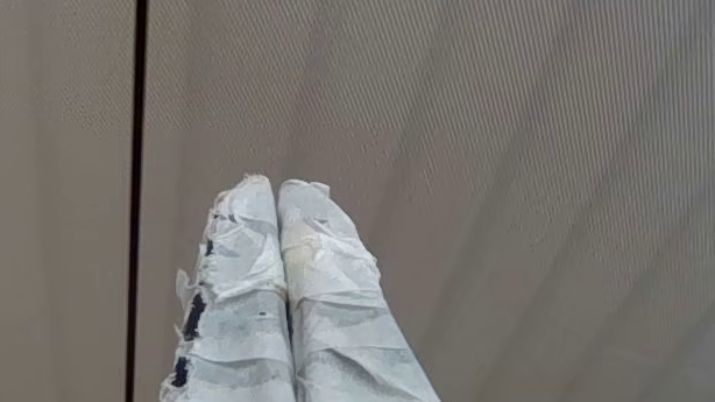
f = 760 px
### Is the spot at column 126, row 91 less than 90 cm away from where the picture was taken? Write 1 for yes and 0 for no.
1

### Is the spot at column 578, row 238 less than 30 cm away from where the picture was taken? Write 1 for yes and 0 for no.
0

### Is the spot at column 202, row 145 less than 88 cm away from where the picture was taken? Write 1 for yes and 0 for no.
1

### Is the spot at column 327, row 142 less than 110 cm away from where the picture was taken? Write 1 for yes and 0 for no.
1

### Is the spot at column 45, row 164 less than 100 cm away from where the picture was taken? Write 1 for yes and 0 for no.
1

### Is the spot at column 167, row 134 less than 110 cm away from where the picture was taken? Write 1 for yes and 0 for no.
1

